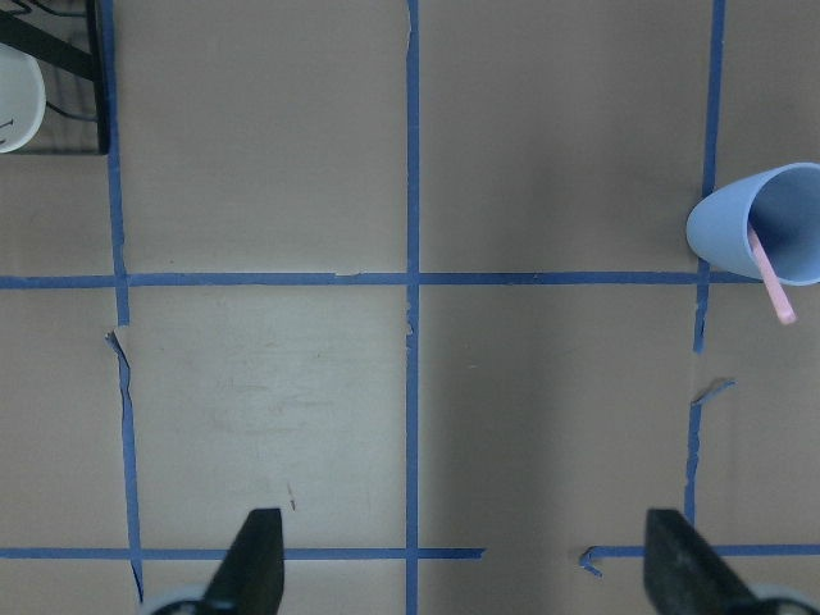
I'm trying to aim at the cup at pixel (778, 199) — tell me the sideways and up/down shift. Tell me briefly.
I'd say 25.5 cm to the right and 10.7 cm up.
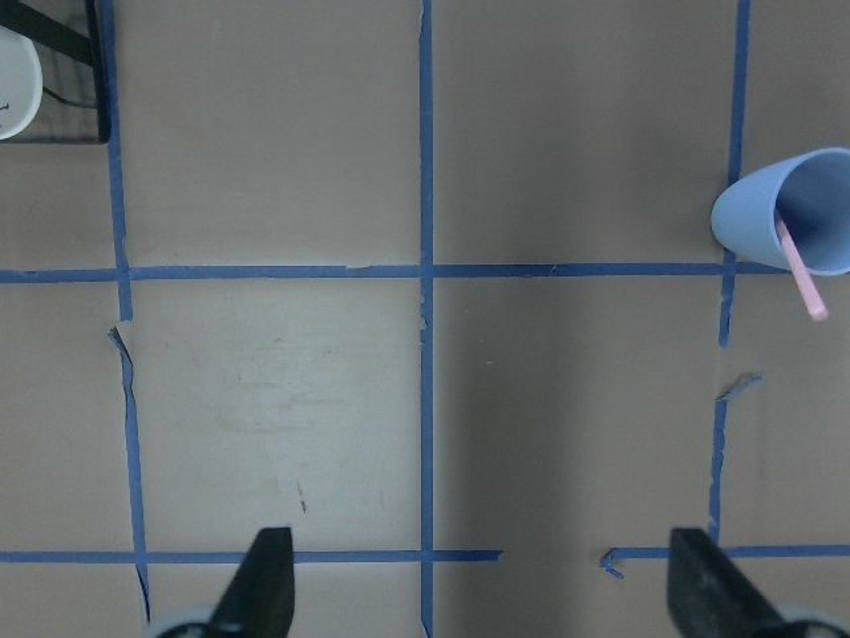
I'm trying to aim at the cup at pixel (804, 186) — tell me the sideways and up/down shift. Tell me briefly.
I'd say 25.4 cm to the right and 12.1 cm up.
